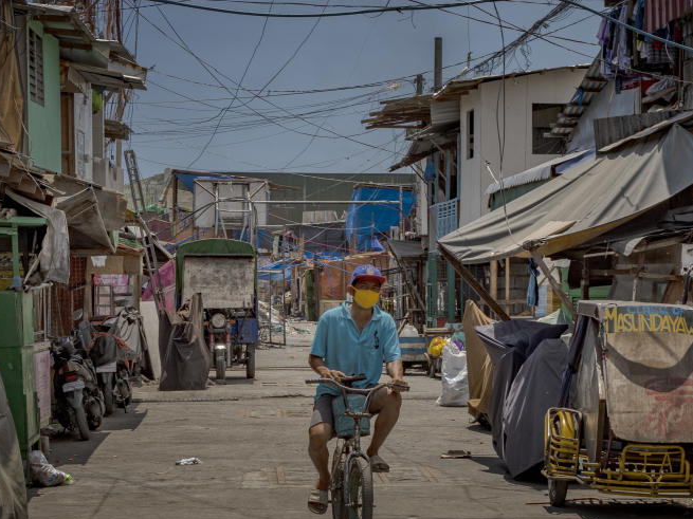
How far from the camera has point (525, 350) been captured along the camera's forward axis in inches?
453

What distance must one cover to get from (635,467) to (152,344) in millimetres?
17265

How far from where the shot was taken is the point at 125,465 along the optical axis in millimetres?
11295

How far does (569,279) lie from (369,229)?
41.0m

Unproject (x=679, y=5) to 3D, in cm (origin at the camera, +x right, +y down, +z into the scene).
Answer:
(467, -356, 1472)

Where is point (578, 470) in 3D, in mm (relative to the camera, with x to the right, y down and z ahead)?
(1927, 1760, 8649)

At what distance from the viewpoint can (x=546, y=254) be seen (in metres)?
12.9

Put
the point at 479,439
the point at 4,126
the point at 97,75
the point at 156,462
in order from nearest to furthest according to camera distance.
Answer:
the point at 156,462, the point at 479,439, the point at 4,126, the point at 97,75

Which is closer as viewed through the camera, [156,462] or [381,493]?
[381,493]

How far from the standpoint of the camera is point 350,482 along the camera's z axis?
7007 millimetres

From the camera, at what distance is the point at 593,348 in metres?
9.09

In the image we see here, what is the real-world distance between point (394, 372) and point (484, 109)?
21.9 m

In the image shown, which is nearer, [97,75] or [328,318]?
[328,318]

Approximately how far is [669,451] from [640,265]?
14.0ft

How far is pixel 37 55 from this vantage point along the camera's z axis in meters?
19.1

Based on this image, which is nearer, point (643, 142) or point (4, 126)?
point (643, 142)

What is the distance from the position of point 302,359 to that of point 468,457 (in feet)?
64.3

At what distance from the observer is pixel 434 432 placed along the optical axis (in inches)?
566

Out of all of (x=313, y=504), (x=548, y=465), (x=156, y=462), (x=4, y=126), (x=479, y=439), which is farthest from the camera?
(x=4, y=126)

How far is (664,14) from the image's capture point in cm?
1527

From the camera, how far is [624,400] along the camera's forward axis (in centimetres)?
832

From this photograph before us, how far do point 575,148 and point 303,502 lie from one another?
1717 cm

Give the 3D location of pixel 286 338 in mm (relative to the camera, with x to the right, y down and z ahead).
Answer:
(-2578, 3398, 44814)
